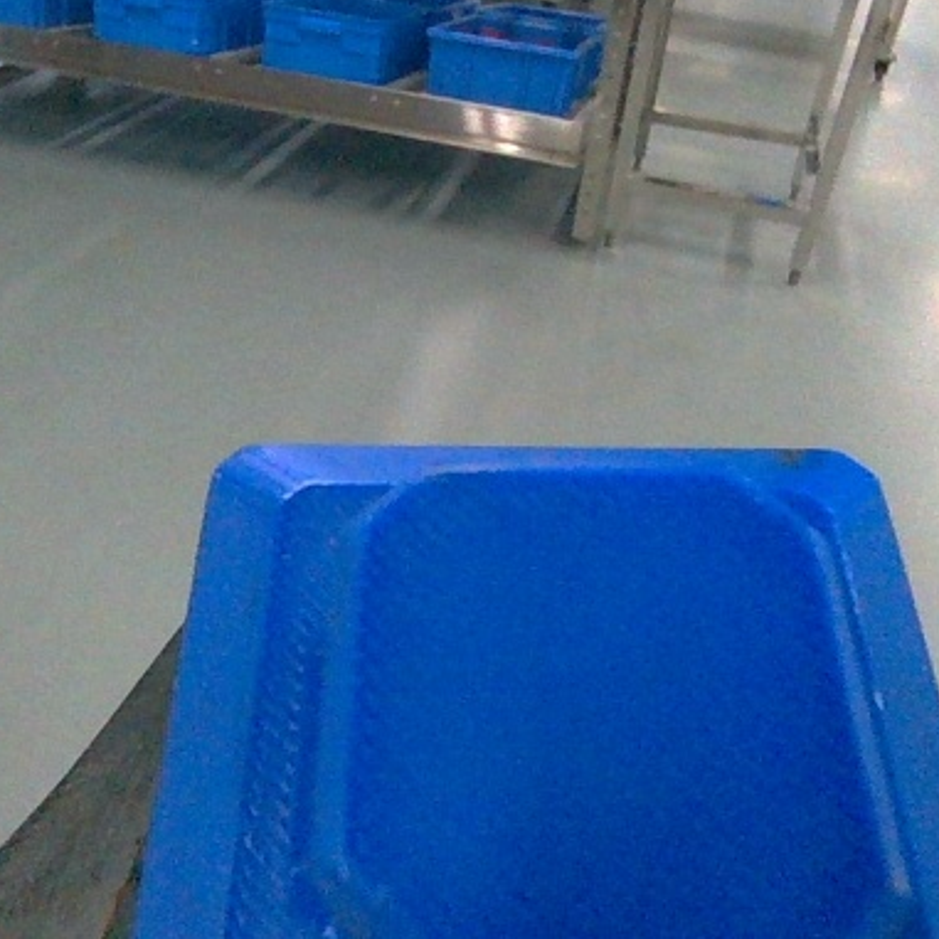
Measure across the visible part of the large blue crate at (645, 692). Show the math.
Physical size ~ 5.0 cm
Endpoints: (176, 692), (937, 692)
Apparent size = 937 - 176 = 761 px
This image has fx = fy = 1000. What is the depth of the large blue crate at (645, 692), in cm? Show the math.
Distance from the camera = focal length * physical size / apparent size = 1000 * 5.0 / 761 = 6.6 cm
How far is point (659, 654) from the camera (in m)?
0.066
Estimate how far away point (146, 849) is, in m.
0.061
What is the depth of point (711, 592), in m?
0.067
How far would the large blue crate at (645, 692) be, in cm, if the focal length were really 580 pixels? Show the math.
Distance from the camera = focal length * physical size / apparent size = 580 * 5.0 / 761 = 3.8 cm
